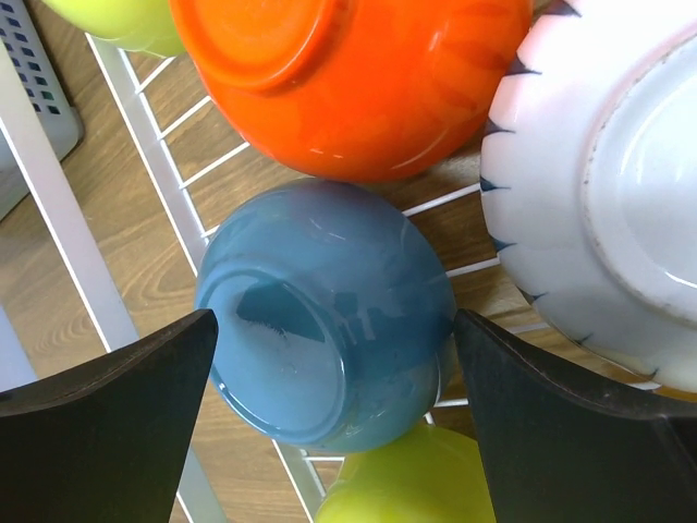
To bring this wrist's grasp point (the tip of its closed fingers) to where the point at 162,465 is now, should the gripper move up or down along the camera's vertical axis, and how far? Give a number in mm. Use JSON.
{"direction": "down", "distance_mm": 33}

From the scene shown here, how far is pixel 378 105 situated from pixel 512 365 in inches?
2.84

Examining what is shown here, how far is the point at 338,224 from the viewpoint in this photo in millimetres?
143

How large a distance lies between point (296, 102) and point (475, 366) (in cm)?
8.9

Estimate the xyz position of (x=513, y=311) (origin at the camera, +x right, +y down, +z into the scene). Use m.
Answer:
(0.074, 0.020, 0.195)

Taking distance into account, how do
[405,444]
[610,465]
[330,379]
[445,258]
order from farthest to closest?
1. [445,258]
2. [405,444]
3. [330,379]
4. [610,465]

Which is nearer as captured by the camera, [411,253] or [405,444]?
[411,253]

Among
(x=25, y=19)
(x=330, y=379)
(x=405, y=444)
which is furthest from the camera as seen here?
(x=25, y=19)

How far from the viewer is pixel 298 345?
0.467 feet

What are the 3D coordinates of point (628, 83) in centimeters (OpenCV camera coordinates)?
(4.9, -3.3, 7.5)

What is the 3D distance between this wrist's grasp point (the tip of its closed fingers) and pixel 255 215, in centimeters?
4.7

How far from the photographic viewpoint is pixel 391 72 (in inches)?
4.10

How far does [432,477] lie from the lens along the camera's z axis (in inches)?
6.16

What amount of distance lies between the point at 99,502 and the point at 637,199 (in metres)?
0.12

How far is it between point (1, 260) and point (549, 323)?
56.3cm

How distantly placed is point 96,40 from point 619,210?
23.4 centimetres

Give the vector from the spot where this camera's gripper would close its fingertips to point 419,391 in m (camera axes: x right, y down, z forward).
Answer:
(0.030, 0.025, 0.000)

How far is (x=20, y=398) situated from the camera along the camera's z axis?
7.7 centimetres

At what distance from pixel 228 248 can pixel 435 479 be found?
0.11m

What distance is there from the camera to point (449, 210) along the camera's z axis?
0.20 m

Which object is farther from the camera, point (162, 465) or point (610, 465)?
point (162, 465)

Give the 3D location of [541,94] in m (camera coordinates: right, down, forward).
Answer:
(0.040, -0.036, 0.089)

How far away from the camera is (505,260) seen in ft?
0.36

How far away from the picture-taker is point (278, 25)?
9.9 cm

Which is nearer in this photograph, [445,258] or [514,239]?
[514,239]

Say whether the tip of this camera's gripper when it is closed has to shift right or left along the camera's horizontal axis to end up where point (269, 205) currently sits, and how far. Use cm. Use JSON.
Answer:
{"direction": "left", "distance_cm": 2.3}

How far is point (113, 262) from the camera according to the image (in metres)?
0.35
